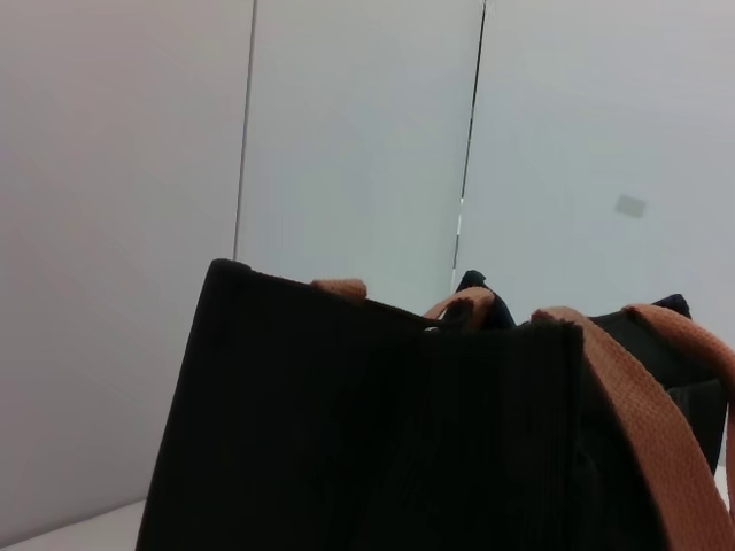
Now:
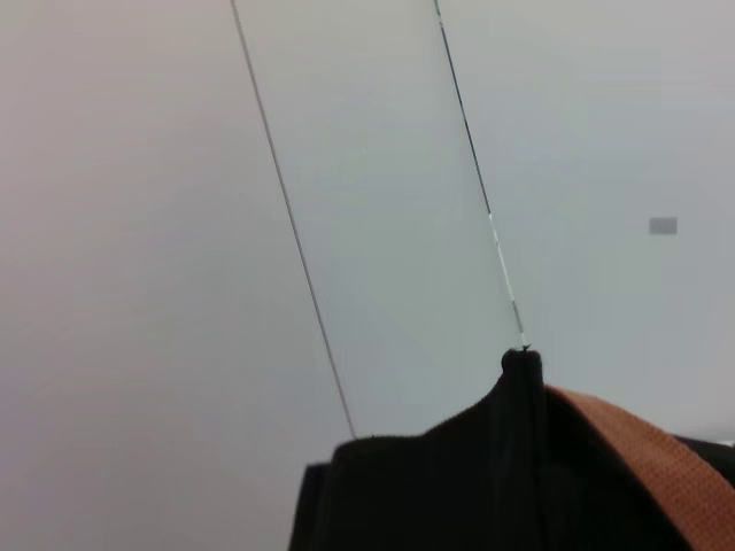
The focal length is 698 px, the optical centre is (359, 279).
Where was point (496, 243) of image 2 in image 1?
[464, 172]
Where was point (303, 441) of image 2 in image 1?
[177, 226]
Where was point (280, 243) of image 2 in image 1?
[233, 16]
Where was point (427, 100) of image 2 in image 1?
out of view
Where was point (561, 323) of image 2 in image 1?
[495, 271]
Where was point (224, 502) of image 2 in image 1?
[59, 228]
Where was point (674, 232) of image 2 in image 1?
[641, 215]
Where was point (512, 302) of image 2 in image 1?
[457, 236]
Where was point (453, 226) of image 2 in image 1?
[427, 127]
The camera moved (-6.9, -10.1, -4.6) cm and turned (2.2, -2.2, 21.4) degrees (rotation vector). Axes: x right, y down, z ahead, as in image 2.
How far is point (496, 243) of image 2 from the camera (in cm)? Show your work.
Match in image 1: (464, 172)
Lens distortion: small
Without the rotation = (464, 172) rotated by (-2.2, 2.2, -21.4) degrees = (449, 162)
Shift in y = 162 − 243 = -81 px
Pixels from centre = 162 − 279 = -117 px
Depth = (focal length × move down − pixels from centre × move ahead) ÷ shift = (698 × (-10.1) − (-117) × (-4.6)) ÷ (-81) = (-7049.8 − 538.2) ÷ (-81) = -7588 ÷ (-81) = 93.7 cm
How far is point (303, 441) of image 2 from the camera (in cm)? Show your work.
Match in image 1: (177, 226)
Lens distortion: small
Without the rotation = (177, 226) rotated by (-2.2, 2.2, -21.4) degrees = (203, 317)
Shift in y = 317 − 441 = -124 px
Pixels from centre = 317 − 279 = 38 px
Depth = (focal length × move down − pixels from centre × move ahead) ÷ shift = (698 × (-10.1) − 38 × (-4.6)) ÷ (-124) = (-7049.8 − (-174.8)) ÷ (-124) = -6875 ÷ (-124) = 55.4 cm
